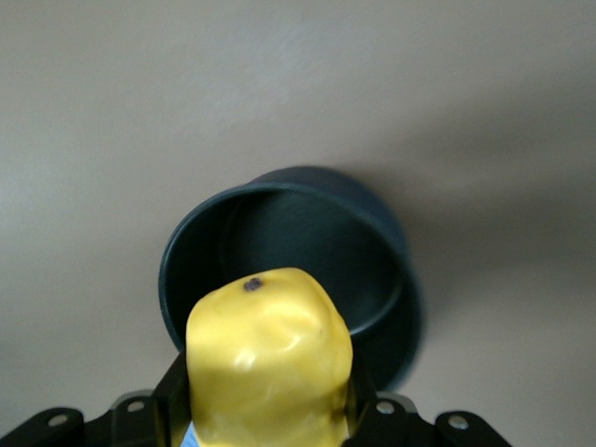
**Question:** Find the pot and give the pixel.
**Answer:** (287, 227)

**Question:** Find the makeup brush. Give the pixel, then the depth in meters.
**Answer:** No makeup brush visible

